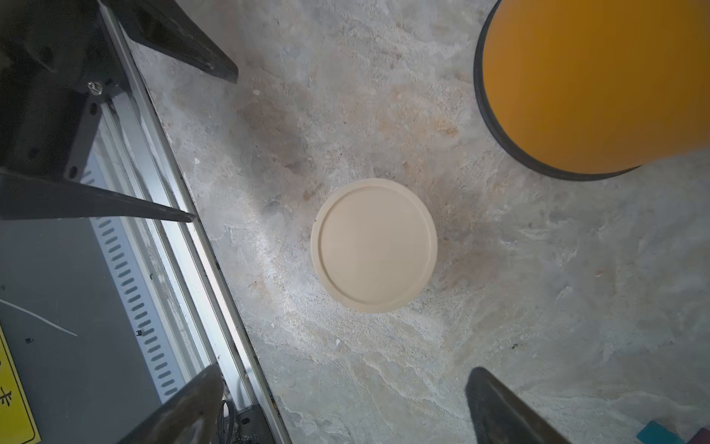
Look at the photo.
The round cream lid sits 8.1 cm from the gripper's fingertips.
